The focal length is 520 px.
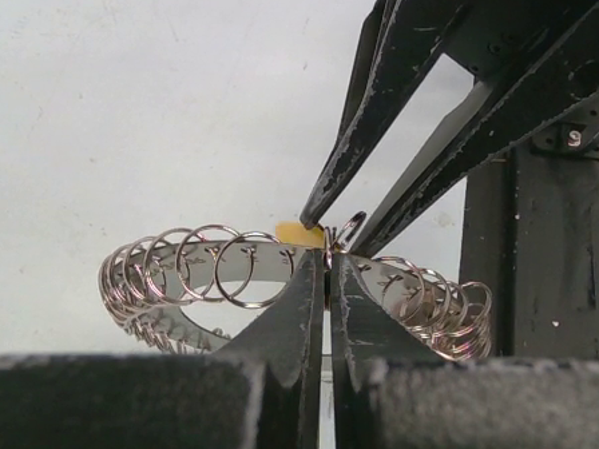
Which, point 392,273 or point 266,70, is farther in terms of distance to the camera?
point 266,70

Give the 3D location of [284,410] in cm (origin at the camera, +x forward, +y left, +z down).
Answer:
(4.7, 0.1, 1.7)

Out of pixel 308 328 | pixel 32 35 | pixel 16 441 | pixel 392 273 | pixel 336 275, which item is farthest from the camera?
pixel 32 35

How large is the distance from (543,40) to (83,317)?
37.8cm

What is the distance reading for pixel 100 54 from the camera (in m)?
0.531

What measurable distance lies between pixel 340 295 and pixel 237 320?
0.971 ft

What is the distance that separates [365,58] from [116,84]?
396mm

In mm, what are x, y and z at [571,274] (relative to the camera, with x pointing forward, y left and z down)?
(385, -207, 38)

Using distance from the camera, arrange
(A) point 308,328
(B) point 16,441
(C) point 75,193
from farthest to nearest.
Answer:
1. (C) point 75,193
2. (A) point 308,328
3. (B) point 16,441

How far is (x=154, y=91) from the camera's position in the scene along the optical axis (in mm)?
504

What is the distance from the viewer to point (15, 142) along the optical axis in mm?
485

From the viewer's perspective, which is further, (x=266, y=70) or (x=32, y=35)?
(x=32, y=35)

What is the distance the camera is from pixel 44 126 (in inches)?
19.35

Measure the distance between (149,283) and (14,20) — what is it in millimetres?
514

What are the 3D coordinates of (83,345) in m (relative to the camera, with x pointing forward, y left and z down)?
(0.395, 0.157, 0.088)

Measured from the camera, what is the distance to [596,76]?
0.374 feet

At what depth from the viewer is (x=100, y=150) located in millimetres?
476

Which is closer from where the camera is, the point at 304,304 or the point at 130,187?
the point at 304,304

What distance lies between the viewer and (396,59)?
0.129 m

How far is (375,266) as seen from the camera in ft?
0.563

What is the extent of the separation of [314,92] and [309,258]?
0.379 metres

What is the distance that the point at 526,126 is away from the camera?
0.128m

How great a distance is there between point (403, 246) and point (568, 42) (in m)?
0.307
